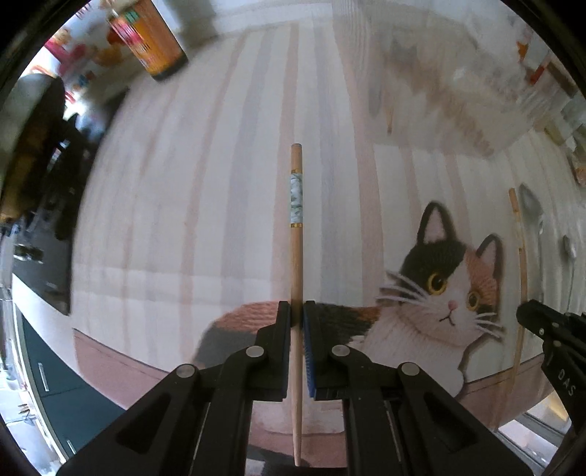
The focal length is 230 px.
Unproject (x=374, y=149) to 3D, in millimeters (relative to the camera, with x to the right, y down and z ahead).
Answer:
(67, -83, 167)

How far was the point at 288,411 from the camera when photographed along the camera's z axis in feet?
0.454

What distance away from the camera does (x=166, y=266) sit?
17.2 centimetres

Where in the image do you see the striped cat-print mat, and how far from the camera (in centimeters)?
(183, 219), 17.7 centimeters

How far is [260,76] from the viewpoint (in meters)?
0.200

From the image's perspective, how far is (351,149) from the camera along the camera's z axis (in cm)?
17.0

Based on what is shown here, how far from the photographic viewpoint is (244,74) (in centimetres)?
20.5

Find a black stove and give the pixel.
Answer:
(54, 262)

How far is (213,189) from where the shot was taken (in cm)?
17.8

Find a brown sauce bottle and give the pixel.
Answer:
(147, 40)

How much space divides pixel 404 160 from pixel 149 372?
0.300 m

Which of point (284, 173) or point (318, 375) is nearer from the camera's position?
point (318, 375)

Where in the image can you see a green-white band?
[296,200]

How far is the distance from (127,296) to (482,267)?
324 millimetres

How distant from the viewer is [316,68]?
19.4 cm

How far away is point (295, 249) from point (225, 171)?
0.342 ft

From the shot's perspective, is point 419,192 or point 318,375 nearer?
point 318,375

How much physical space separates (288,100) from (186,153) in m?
0.114

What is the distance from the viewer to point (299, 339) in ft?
0.406

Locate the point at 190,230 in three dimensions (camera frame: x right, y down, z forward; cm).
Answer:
(-8.8, -1.5, 17.4)

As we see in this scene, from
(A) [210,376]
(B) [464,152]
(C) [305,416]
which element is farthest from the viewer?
(B) [464,152]
